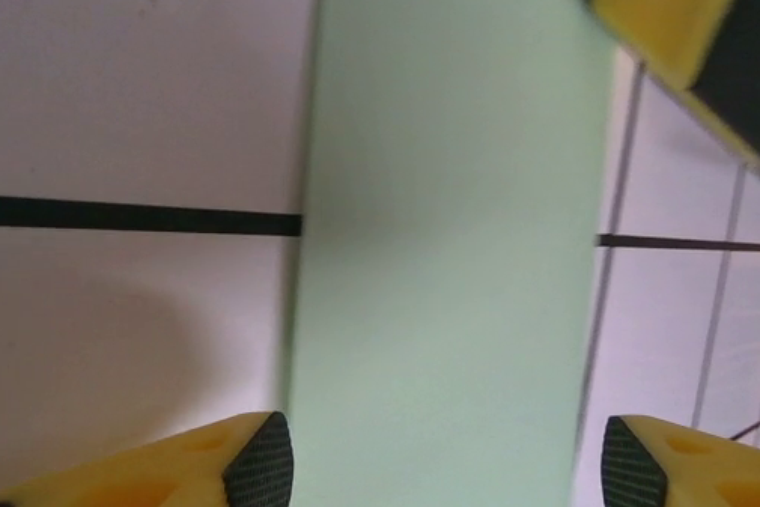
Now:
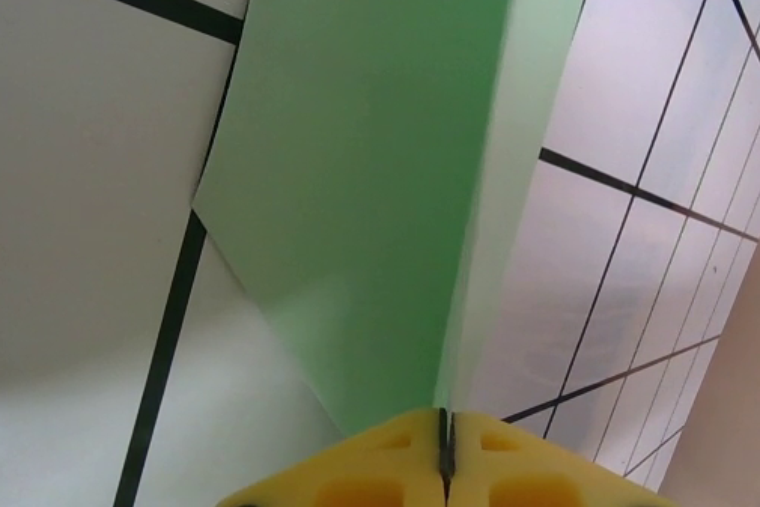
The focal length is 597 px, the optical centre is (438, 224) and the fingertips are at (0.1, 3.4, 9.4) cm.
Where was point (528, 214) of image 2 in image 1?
[616, 293]
